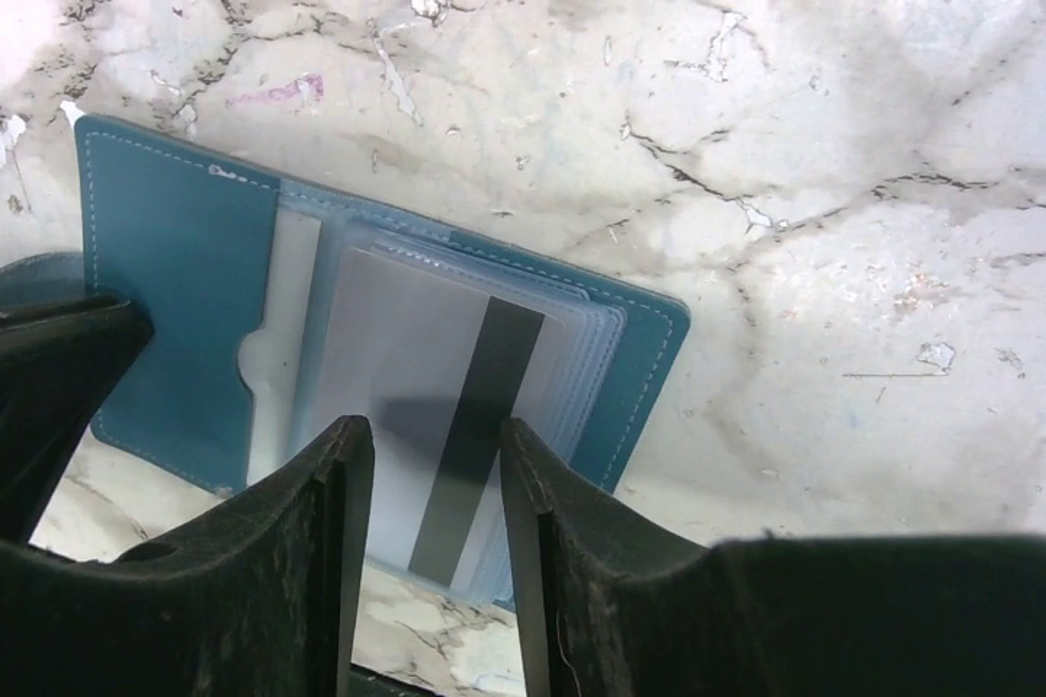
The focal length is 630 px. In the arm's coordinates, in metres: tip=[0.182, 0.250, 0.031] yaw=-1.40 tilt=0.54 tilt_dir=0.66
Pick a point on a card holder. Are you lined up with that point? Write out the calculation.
Card holder: at (336, 308)
Spot straight below the gripper: (451, 404)
Error right in the picture ≈ -0.030 m
Error up in the picture ≈ 0.024 m
Picture right, in the arm's axes = (cos(yaw), sin(yaw)) = (cos(-1.40), sin(-1.40)) = (0.170, -0.985)
Picture up, in the arm's axes = (-sin(yaw), cos(yaw)) = (0.985, 0.170)
Move = error right · picture right + error up · picture up = -0.030 · (0.170, -0.985) + 0.024 · (0.985, 0.170) = (0.019, 0.034) m
Goal = tip + move = (0.182, 0.250) + (0.019, 0.034) = (0.201, 0.284) m
Length of the move = √(0.019² + 0.034²) = 0.039 m
Lined up (within 0.02 m)? 0.039 ≥ 0.02, so no
